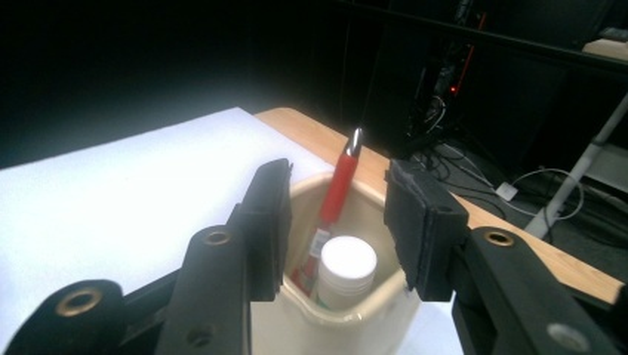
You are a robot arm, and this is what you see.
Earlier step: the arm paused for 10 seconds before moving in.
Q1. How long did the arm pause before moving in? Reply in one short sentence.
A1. The arm paused for 10 seconds.

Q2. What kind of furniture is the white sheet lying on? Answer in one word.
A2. Table

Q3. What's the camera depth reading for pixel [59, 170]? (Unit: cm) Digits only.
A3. 34.8

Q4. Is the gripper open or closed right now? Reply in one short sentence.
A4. The gripper is open, with a gap between its fingers.

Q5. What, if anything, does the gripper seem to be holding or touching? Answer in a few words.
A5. Possibly a cream-coloured container's rim

